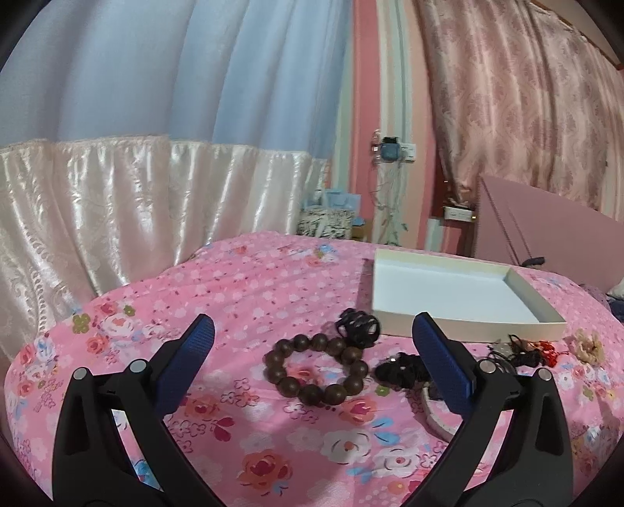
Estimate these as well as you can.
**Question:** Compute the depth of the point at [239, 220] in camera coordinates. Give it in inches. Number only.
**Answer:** 25.1

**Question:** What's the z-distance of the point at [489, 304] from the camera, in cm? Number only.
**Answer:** 32.2

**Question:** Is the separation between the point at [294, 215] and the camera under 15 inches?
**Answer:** No.

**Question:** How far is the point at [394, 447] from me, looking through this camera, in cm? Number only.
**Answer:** 12.5

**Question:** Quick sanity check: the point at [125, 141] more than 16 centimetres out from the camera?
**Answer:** Yes.

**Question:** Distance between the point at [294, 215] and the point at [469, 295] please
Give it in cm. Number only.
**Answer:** 54.4

